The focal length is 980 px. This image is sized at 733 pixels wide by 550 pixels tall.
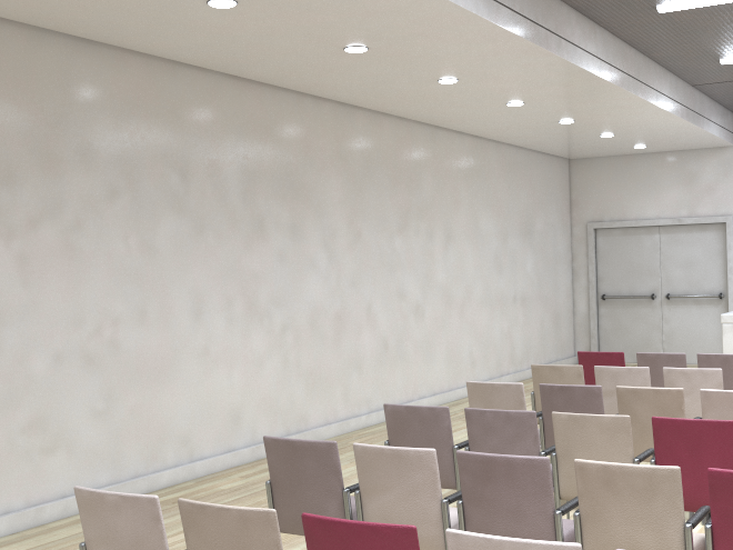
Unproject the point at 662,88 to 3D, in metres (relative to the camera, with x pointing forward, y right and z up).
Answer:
(11.43, 3.47, 2.19)

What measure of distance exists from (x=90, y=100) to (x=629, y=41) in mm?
5580

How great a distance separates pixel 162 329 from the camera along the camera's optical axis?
8.13 m

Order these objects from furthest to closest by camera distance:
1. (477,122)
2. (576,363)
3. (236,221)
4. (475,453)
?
(576,363)
(477,122)
(236,221)
(475,453)

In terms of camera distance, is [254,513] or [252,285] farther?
[252,285]

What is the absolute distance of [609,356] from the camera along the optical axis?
9.07 meters

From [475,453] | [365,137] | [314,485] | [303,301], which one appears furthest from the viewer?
[365,137]

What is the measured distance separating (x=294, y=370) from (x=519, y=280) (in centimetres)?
592

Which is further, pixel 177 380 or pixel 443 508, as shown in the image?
pixel 177 380

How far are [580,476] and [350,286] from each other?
6.60 metres

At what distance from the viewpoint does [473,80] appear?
9410 millimetres

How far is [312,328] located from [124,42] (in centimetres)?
360

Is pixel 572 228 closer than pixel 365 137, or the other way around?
pixel 365 137

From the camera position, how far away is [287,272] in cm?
964

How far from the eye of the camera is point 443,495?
24.4ft

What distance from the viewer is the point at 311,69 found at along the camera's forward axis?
8721mm

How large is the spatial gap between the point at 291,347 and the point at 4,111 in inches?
150

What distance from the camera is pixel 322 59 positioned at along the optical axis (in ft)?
27.3

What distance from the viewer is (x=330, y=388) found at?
10254 millimetres

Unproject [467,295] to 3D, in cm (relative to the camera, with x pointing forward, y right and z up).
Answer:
(1316, 135, -27)

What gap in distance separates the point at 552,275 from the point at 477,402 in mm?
9186

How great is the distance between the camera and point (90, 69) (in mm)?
7510

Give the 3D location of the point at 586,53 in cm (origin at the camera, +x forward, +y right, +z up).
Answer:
(905, 204, 205)
